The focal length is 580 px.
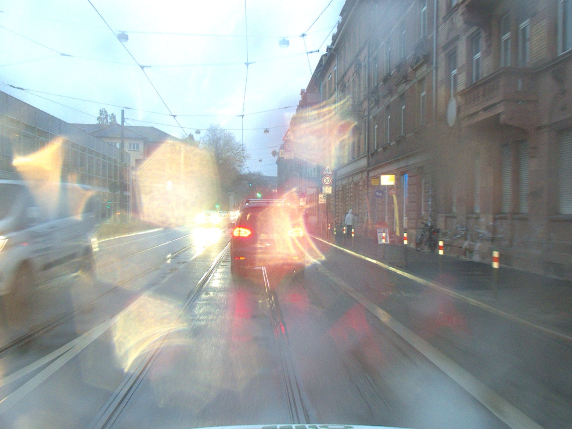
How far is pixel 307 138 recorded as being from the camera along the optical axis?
35218 millimetres

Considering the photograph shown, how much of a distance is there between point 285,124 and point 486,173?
61.8 ft

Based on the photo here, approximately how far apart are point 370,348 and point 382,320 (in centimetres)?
186

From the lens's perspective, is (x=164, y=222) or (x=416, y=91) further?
(x=164, y=222)

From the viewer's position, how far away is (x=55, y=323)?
10.2 metres

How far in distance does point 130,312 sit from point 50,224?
224 cm

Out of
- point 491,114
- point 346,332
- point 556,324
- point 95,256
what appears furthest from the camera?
point 491,114

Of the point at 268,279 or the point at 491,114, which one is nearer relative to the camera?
the point at 268,279

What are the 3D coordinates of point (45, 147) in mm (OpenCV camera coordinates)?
(-14871, -3976, 35482)

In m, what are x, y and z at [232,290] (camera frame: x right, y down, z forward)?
(-1.20, 1.62, 12.95)

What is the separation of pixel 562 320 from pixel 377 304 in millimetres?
2942

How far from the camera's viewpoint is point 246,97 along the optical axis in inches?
1368

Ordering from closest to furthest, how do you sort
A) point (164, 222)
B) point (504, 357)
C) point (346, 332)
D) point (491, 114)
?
point (346, 332), point (504, 357), point (491, 114), point (164, 222)

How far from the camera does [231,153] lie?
35049 millimetres

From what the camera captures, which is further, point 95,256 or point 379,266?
point 379,266

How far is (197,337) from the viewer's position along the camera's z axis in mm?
6992

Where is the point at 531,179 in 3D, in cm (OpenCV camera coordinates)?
(631, -86, 1494)

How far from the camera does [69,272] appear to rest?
35.6 ft

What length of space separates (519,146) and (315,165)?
65.4ft

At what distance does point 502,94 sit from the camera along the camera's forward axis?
14.6 metres

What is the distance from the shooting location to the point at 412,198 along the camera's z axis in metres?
25.8

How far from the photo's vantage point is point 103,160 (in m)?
48.9

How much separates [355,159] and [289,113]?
15.9 ft
